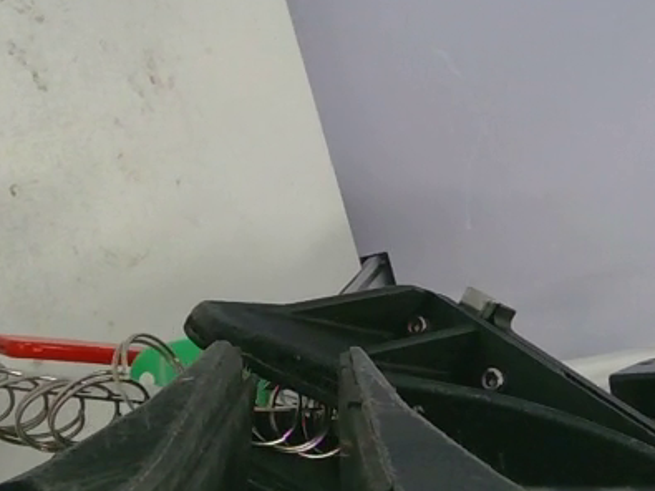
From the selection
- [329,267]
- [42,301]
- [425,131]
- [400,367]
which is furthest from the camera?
[425,131]

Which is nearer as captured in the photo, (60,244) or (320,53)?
(60,244)

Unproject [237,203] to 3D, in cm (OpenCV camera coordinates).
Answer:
(-6.6, -3.1, 53.4)

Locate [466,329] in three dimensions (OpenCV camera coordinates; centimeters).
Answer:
(3.9, 2.3, 20.0)

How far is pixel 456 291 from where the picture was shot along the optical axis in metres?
0.77

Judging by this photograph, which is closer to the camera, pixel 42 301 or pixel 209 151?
pixel 42 301

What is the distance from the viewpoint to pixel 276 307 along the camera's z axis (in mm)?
185

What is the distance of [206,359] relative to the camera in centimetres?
12.9

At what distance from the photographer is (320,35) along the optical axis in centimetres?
73.3

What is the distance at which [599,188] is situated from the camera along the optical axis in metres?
0.69

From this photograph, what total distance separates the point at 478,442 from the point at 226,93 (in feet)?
1.41

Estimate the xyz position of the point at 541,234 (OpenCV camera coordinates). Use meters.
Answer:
(0.213, -0.010, 0.720)

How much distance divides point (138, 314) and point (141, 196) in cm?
7.2

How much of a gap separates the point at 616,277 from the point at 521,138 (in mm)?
166

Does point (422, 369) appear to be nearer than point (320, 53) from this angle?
Yes

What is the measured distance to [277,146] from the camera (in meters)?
0.61

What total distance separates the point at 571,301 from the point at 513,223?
0.10 metres

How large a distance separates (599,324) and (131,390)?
647 mm

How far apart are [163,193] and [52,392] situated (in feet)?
0.97

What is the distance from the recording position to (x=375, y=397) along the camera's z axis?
0.354 ft

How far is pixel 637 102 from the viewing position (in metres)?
0.66

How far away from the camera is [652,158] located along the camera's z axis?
667mm

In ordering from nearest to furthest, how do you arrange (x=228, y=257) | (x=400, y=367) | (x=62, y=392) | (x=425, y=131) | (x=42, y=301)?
(x=62, y=392) → (x=400, y=367) → (x=42, y=301) → (x=228, y=257) → (x=425, y=131)
